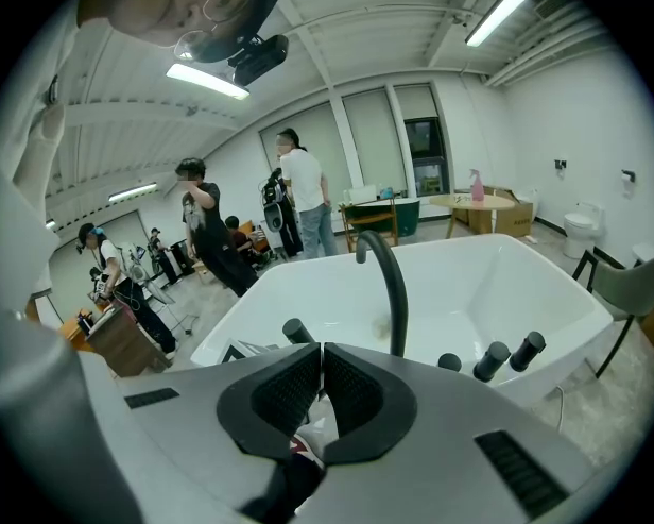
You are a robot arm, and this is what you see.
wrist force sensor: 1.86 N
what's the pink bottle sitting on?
the pink bottle is on the round wooden table.
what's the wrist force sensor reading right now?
the wrist force sensor reads 1.86 N.
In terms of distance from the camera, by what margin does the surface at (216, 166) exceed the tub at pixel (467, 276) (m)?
roughly 2.18 m
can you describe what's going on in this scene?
it's a fisheye view of a bright white room, with a gray and black gripper in front of a white bathtub that has dark fixtures. several people are standing around on the left among equipment and furniture. on the right there's a toilet by the wall, a chair, and a round table near some cardboard boxes.
